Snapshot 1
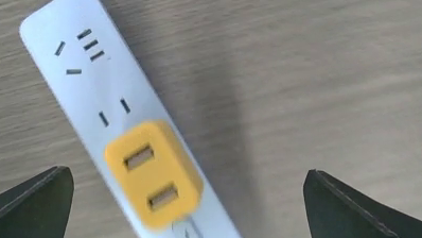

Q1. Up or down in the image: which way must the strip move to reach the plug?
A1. Down

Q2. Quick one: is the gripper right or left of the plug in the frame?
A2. Right

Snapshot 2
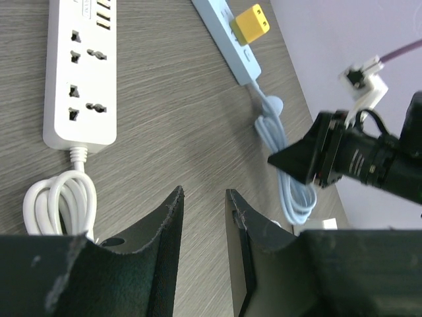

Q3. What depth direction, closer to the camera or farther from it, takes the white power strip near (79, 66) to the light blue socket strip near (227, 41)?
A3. Farther

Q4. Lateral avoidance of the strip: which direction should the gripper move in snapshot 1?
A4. Right

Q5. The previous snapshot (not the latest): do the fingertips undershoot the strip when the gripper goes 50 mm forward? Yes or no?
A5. Yes

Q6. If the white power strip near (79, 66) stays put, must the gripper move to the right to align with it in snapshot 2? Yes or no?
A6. No

